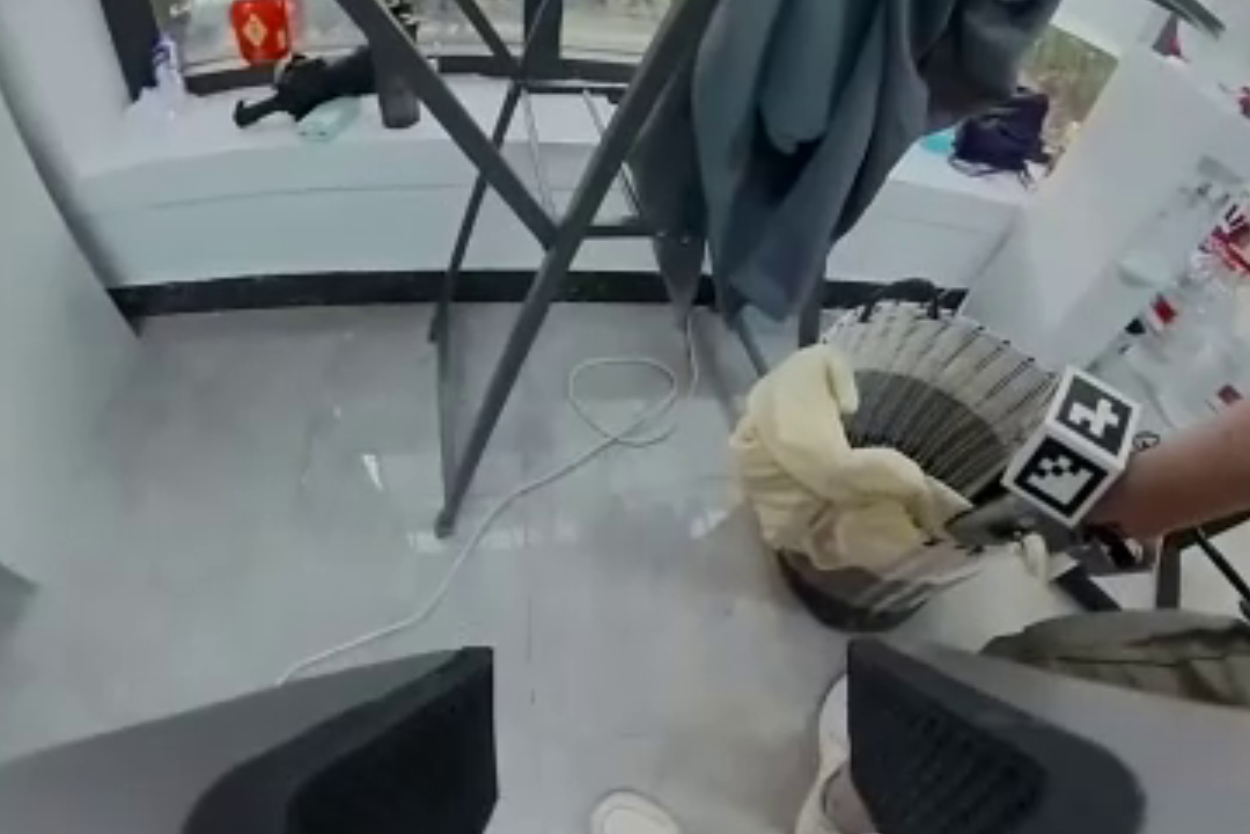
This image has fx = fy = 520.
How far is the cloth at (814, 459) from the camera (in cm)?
57.3
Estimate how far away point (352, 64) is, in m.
0.772
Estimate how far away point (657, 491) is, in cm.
91.8
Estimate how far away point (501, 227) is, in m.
0.984
